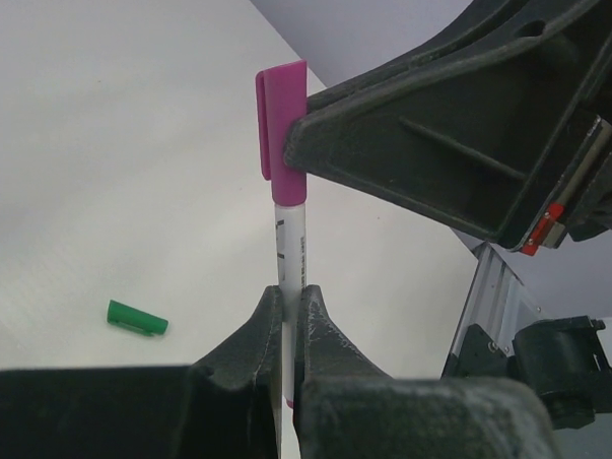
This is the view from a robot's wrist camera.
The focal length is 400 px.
The photo places point (20, 449) at a depth of 1.2 in.
For the purple pen cap at (281, 133) versus point (215, 56), closer to the camera is the purple pen cap at (281, 133).
From the purple pen cap at (281, 133) to the white pen at (290, 240) it is 1.3 in.
The camera sees the green cap at (137, 318) at a depth of 10.8 in.
The white pen at (290, 240) lies at roughly 5.0 in from the camera.
